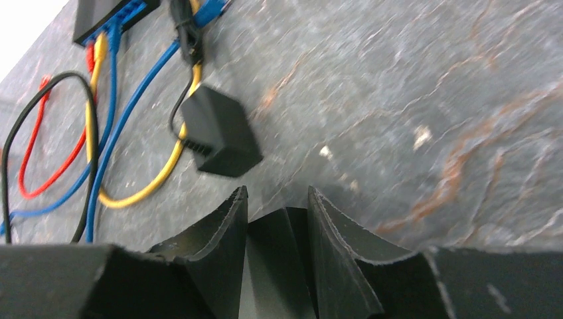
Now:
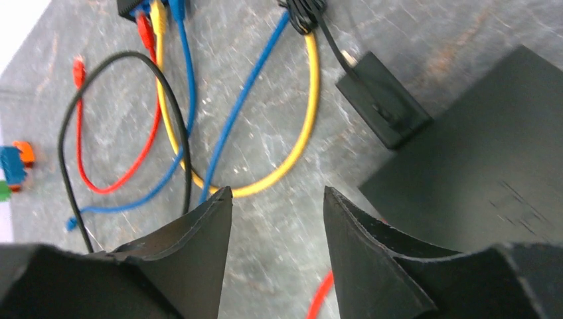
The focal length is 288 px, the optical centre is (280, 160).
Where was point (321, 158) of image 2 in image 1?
[183, 178]
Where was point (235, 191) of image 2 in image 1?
[119, 203]
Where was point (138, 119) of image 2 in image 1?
[75, 133]
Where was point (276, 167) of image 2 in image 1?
[153, 183]
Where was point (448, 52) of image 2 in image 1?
[273, 90]
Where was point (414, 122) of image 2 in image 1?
[212, 143]
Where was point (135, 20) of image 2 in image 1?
[85, 48]
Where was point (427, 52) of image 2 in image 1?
[261, 90]
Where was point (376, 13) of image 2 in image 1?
[235, 57]
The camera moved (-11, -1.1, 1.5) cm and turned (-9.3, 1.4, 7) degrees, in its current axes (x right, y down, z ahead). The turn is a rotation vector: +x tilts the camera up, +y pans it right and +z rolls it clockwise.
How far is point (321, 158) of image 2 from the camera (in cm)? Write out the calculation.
In image 1: (183, 178)
Lens distortion: small
With the camera's turn undone = (183, 178) rotated by (9.3, -1.4, -7) degrees = (175, 143)
Parallax in x = 175 - 321 = -146 px
Pixels from centre = 175 - 280 = -105 px
Depth = (focal length * move right - pixels from centre * move ahead) / parallax = (288 * (-11) - (-105) * 1.5) / (-146) = (-3168 - (-157.5)) / (-146) = -3010.5 / (-146) = 20.6 cm
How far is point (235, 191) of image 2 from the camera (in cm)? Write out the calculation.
In image 1: (119, 203)
Lens distortion: small
With the camera's turn undone = (119, 203) rotated by (9.3, -1.4, -7) degrees = (116, 176)
Parallax in x = 116 - 235 = -119 px
Pixels from centre = 116 - 280 = -164 px
Depth = (focal length * move right - pixels from centre * move ahead) / parallax = (288 * (-11) - (-164) * 1.5) / (-119) = (-3168 - (-246)) / (-119) = -2922 / (-119) = 24.6 cm
